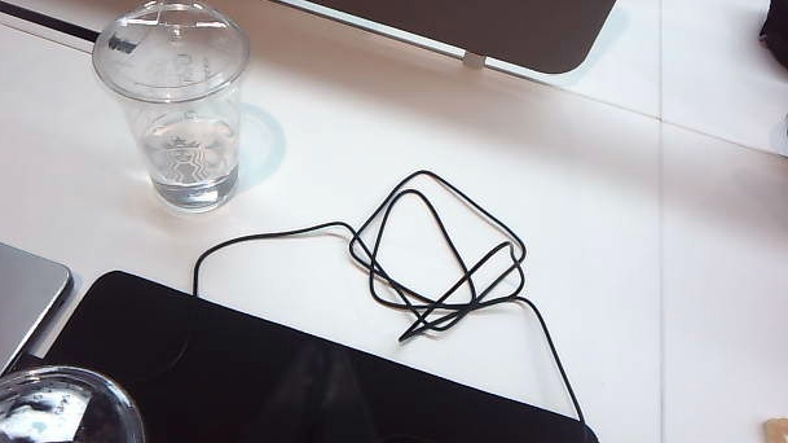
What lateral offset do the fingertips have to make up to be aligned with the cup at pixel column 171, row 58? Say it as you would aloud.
left: thirteen centimetres
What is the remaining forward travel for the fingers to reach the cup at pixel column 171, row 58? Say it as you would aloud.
twenty-nine centimetres
